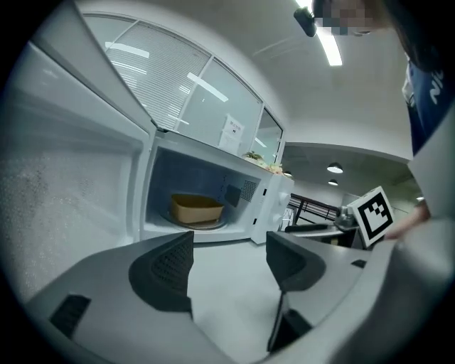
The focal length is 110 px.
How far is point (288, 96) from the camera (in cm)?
210.9
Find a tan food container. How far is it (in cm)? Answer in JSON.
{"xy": [195, 208], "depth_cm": 26.9}
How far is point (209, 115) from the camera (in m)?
1.128
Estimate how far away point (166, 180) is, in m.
0.393
